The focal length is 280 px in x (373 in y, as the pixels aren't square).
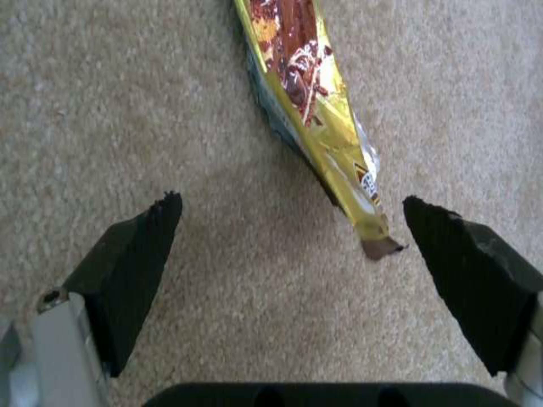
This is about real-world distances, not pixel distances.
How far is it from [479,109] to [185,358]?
1.144 ft

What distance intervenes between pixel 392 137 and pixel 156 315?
7.70 inches

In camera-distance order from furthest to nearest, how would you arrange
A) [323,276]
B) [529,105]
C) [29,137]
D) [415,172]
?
[529,105], [415,172], [323,276], [29,137]

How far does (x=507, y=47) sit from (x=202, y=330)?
45.1cm

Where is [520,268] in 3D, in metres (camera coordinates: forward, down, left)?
(0.078, 0.014, -0.071)

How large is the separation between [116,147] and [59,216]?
29mm

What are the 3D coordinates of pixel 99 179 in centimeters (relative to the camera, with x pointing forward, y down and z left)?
(11.2, -0.8, 7.0)

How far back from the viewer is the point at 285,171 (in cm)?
16.3

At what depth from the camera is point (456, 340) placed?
0.24 meters

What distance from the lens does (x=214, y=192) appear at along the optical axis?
5.42 inches

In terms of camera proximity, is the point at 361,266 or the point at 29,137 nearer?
the point at 29,137

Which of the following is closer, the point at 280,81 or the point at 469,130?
the point at 280,81

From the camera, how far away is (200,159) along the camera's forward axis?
0.14m

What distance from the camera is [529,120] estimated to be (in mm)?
370

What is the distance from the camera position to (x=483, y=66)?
316mm

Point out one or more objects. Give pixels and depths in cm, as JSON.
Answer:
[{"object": "gold-and-dark snack wrapper", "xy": [305, 96], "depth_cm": 14.6}]

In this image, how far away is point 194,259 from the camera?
0.13 m

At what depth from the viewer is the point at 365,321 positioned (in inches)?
7.38
